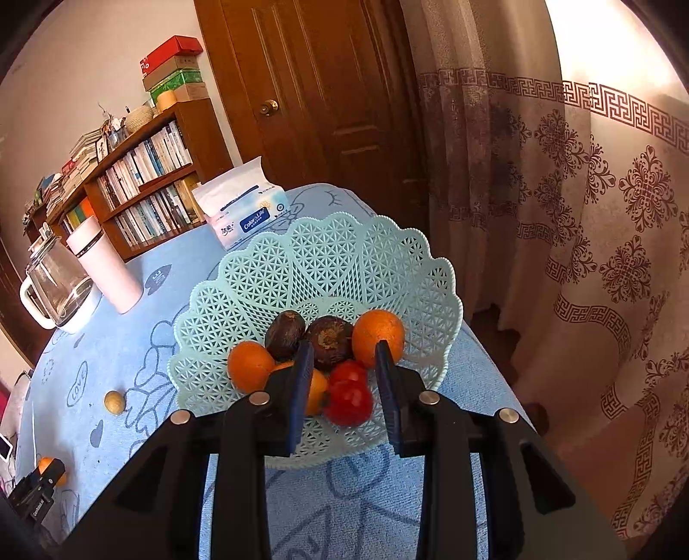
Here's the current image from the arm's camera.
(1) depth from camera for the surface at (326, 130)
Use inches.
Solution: about 37.3 in
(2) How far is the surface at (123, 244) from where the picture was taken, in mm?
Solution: about 1140 mm
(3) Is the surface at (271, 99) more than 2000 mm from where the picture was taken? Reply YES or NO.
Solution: NO
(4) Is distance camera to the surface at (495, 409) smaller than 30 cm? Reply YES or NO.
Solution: YES
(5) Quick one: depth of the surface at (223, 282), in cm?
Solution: about 23.4 cm
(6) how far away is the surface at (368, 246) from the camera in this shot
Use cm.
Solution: about 23.8 cm
